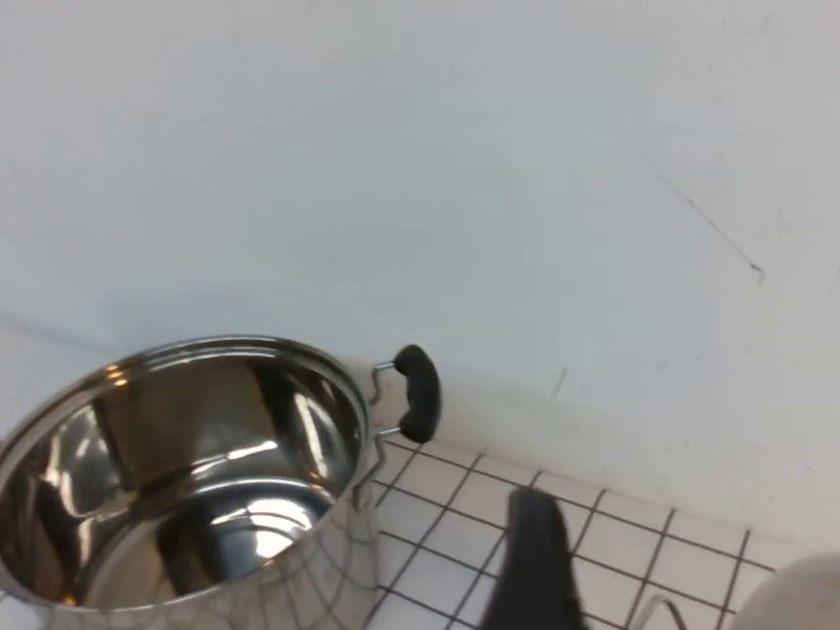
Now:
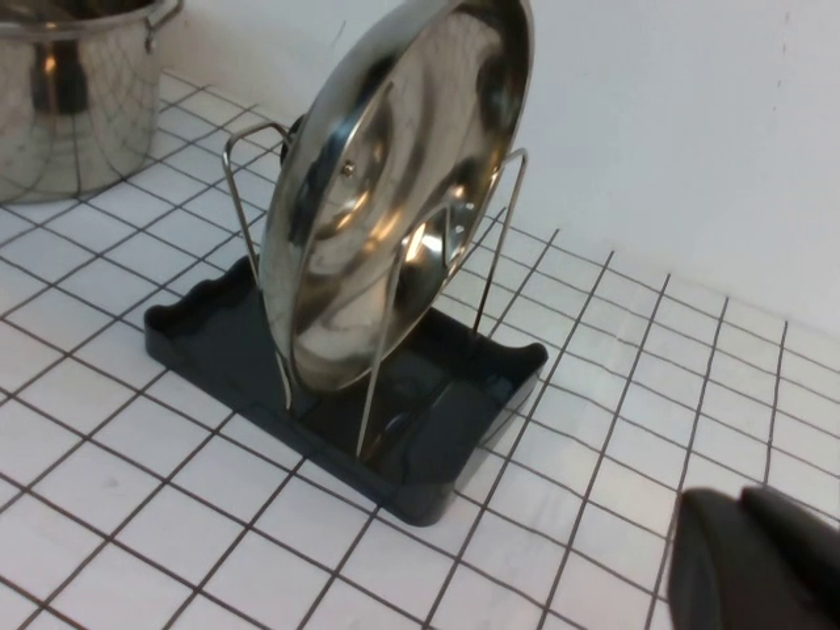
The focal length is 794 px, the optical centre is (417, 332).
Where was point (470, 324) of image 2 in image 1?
out of view
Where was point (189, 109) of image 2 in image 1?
[409, 489]
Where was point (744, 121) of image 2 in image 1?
out of view
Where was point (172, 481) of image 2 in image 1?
out of view
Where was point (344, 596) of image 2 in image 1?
out of view
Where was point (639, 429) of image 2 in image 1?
out of view
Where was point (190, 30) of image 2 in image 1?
[395, 392]
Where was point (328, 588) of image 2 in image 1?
out of view
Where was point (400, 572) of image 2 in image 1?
out of view
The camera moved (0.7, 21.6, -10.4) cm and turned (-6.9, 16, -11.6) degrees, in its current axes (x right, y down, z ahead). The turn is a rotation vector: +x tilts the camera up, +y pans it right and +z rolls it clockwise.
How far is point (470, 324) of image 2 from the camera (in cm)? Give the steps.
In image 1: out of view, so can't triangulate
Depth ≈ 55.6 cm
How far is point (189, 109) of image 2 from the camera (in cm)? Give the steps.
In image 1: (409, 489)
Lens distortion: small
With the camera's turn undone = (409, 489) rotated by (6.9, -16, 11.6) degrees = (161, 369)
Shift in y = 369 - 109 = 260 px
Pixels from centre = 369 - 332 = 37 px
Depth = (focal length · move down - pixels from centre · move ahead) / shift = (794 · 21.6 - 37 · (-10.4)) / 260 = (17150.4 - (-384.8)) / 260 = 17535.2 / 260 = 67.4 cm
